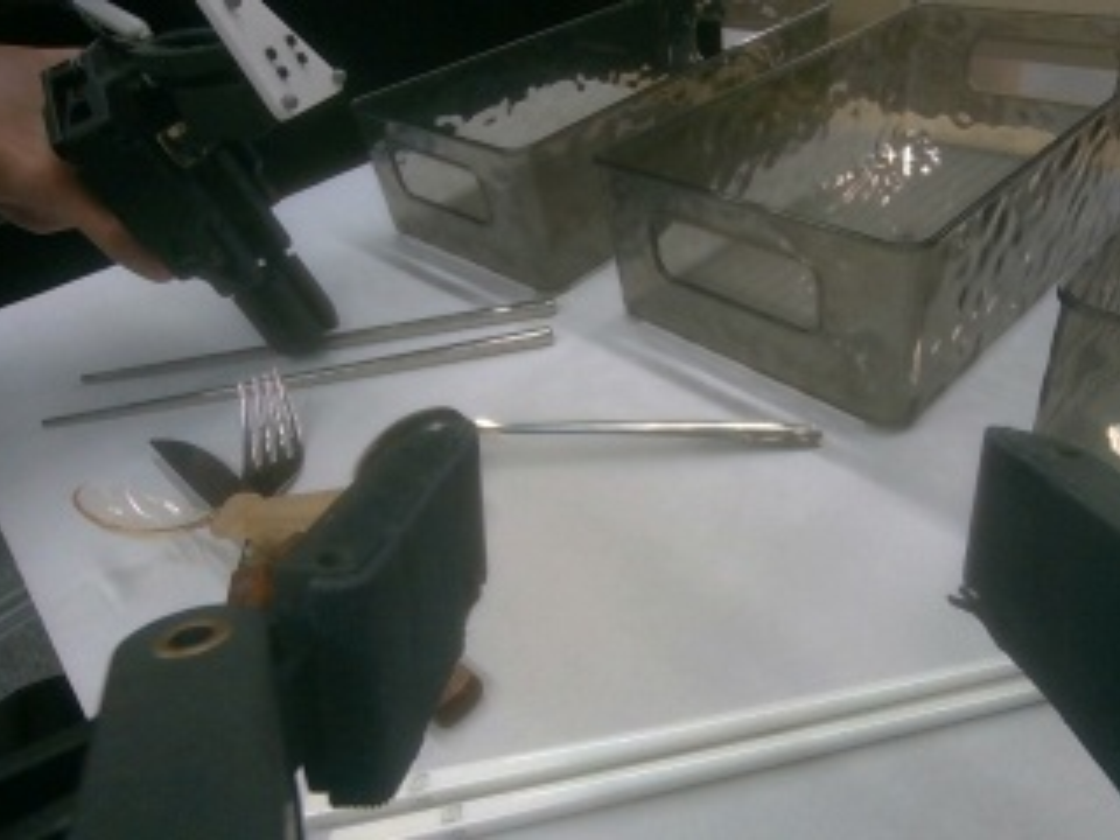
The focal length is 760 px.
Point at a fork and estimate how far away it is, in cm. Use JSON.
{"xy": [267, 414], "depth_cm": 33.1}
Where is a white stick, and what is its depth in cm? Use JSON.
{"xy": [432, 789], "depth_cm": 19.9}
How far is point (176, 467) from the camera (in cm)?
30.0
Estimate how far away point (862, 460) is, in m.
0.271
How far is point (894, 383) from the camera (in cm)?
26.7
